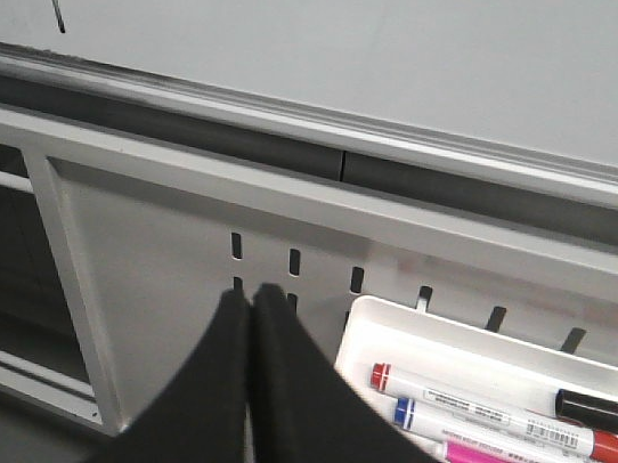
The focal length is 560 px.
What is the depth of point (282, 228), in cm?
34.0
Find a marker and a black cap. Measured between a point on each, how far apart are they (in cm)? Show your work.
Marker: at (599, 445), depth: about 29.3 cm
Black cap: at (596, 412), depth: about 30.7 cm
Gap in the image plane: about 1.4 cm
Depth gap = 30.7 - 29.3 = 1.4 cm
Distance = sqrt(gap in the image plane^2 + depth gap^2) = sqrt(1.4^2 + 1.4^2) = 2.0 cm
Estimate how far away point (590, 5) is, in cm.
20.6
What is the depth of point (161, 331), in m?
0.46
